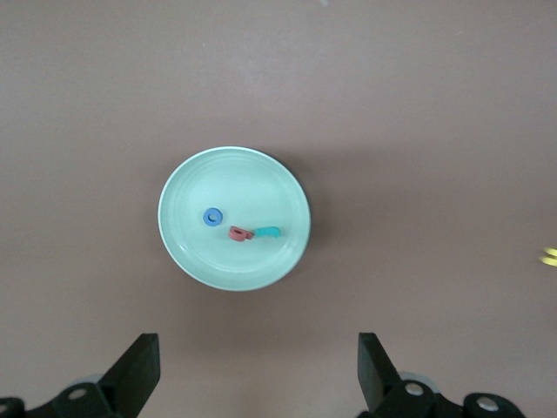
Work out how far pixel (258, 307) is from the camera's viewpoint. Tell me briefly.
Depth: 20.0 inches.
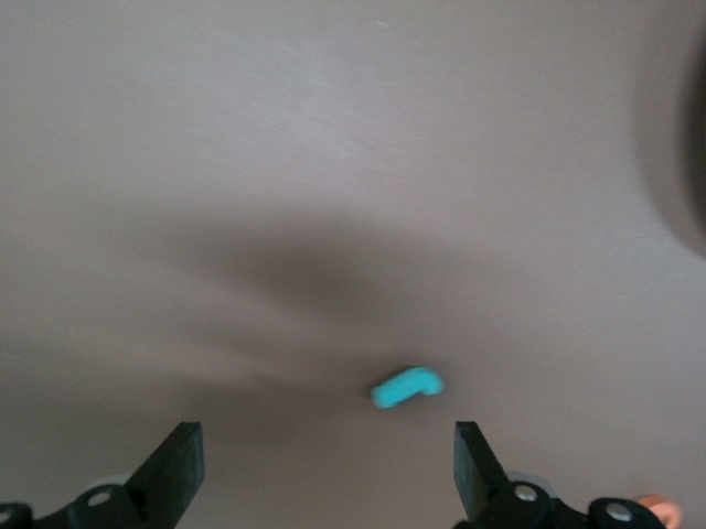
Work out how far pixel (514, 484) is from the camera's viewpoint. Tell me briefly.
Depth: 4.3 inches.
